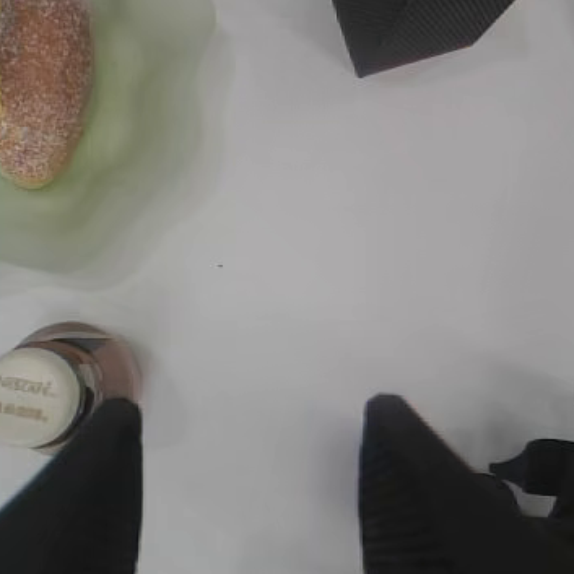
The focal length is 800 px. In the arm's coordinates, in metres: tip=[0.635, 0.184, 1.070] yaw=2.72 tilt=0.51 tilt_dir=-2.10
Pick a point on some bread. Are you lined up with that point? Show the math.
Bread: pixel (28, 51)
Going straight down, the gripper lands at: (205, 385)
Offset right in the image ~ -0.088 m
Offset up in the image ~ 0.157 m
Image right, in the arm's axes = (cos(yaw), sin(yaw)) = (cos(2.72), sin(2.72)) = (-0.912, 0.409)
Image up, in the arm's axes = (-sin(yaw), cos(yaw)) = (-0.409, -0.912)
Move = offset right * image right + offset up * image up = -0.088 * (-0.912, 0.409) + 0.157 * (-0.409, -0.912) = (0.016, -0.179) m
Goal = tip + move = (0.635, 0.184) + (0.016, -0.179) = (0.651, 0.005) m
Length of the move = sqrt(0.016**2 + (-0.179)**2) = 0.180 m
Lined up (within 0.02 m)? 0.180 >= 0.02, so no
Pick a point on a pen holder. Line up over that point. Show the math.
Pen holder: pixel (395, 18)
Going straight down, the gripper lands at: (205, 385)
Offset right in the image ~ 0.084 m
Offset up in the image ~ 0.172 m
Image right, in the arm's axes = (cos(yaw), sin(yaw)) = (cos(2.72), sin(2.72)) = (-0.912, 0.409)
Image up, in the arm's axes = (-sin(yaw), cos(yaw)) = (-0.409, -0.912)
Move = offset right * image right + offset up * image up = 0.084 * (-0.912, 0.409) + 0.172 * (-0.409, -0.912) = (-0.147, -0.123) m
Goal = tip + move = (0.635, 0.184) + (-0.147, -0.123) = (0.488, 0.061) m
Length of the move = sqrt((-0.147)**2 + (-0.123)**2) = 0.192 m
Lined up to begin with (within 0.02 m)? 0.192 >= 0.02, so no
